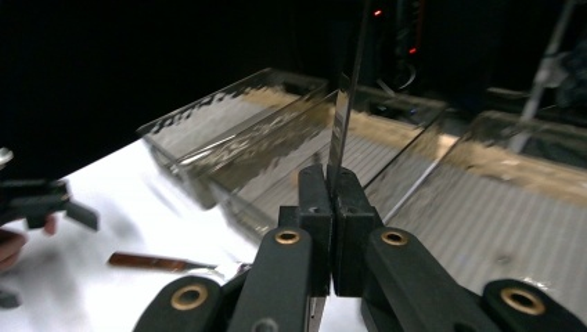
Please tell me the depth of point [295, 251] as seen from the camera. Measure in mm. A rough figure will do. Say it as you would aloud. sixty-five millimetres
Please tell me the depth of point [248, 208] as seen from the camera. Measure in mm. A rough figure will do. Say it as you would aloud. two hundred seventy-eight millimetres
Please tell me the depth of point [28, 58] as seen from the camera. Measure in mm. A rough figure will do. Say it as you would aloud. seven hundred fifty-eight millimetres
